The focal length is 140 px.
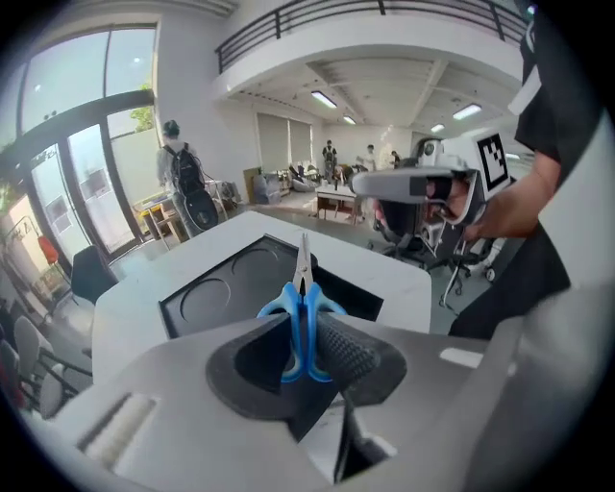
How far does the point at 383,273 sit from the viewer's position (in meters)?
0.31

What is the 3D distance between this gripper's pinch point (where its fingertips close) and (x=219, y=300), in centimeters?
15.0

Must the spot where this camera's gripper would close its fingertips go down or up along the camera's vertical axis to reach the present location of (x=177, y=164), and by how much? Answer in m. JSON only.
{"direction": "up", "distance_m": 0.798}

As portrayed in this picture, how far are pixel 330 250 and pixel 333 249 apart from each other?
1.2cm

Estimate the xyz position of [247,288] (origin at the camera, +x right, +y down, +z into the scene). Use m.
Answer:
(-0.083, 0.068, 0.201)

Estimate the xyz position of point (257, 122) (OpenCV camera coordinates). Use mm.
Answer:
(-1224, -3167, 3060)

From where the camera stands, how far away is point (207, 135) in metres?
2.20

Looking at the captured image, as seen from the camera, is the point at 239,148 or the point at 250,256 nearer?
the point at 250,256

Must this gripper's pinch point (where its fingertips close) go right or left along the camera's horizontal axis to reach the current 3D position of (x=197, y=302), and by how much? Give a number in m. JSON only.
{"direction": "left", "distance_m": 0.166}

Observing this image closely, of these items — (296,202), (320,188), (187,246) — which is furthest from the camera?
(296,202)

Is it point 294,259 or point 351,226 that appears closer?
point 294,259

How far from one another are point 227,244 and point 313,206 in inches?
129.05

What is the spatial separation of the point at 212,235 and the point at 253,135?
3.94 m

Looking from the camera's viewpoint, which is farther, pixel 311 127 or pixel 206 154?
pixel 311 127

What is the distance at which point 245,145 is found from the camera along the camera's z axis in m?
3.06

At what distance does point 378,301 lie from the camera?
195mm

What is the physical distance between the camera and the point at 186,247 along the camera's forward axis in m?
0.42

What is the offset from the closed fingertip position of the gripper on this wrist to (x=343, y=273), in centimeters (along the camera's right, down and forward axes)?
(8.3, 1.6, 21.1)

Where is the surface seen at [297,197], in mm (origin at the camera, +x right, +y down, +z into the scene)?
(-195, -1396, 4321)

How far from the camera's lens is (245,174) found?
335.1cm

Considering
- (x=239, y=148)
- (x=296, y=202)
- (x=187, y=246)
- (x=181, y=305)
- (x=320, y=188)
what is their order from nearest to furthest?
(x=181, y=305)
(x=187, y=246)
(x=320, y=188)
(x=239, y=148)
(x=296, y=202)

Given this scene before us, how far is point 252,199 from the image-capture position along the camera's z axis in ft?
12.36

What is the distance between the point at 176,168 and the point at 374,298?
5.735 ft

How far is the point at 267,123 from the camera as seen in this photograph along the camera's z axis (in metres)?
3.37

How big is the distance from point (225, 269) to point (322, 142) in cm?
698.6

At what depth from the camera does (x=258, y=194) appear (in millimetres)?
3700

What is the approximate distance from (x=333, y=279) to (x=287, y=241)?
0.767 ft
